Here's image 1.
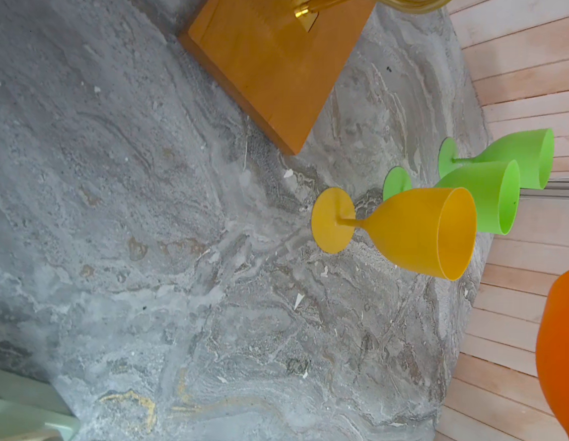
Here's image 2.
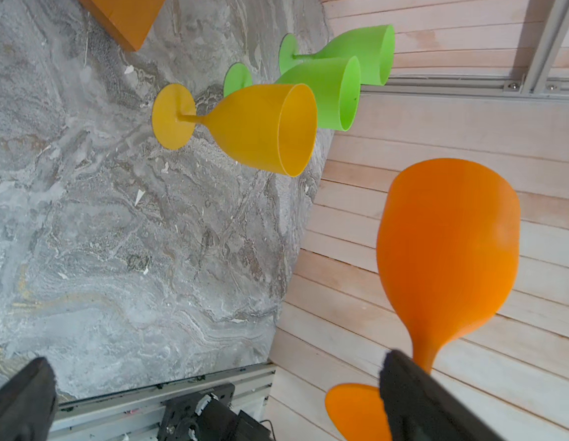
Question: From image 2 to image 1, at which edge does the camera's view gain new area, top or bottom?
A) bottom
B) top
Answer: B

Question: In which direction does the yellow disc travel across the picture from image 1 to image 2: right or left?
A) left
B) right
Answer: A

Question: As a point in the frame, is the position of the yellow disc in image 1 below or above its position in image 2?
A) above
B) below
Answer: B

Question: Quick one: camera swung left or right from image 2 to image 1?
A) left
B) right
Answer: A

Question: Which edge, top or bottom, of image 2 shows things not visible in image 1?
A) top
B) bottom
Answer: B

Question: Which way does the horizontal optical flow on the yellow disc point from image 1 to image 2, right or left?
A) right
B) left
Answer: B

